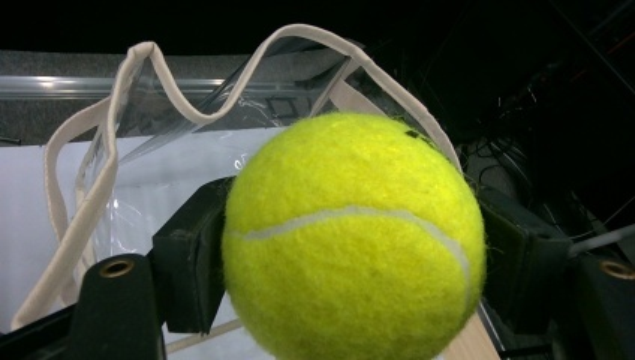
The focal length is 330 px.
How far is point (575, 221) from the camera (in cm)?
153.2
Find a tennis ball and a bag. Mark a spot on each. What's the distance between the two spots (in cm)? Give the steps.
Tennis ball: at (354, 234), depth ≈ 6.0 cm
Bag: at (138, 174), depth ≈ 36.5 cm
Offset across the image ≈ 20.8 cm
Depth offset = 36.5 - 6.0 = 30.5 cm
Total distance = √(offset across the image² + depth offset²) = √(20.8² + 30.5²) = 36.9 cm
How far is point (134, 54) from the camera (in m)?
0.20
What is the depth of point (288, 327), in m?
0.07
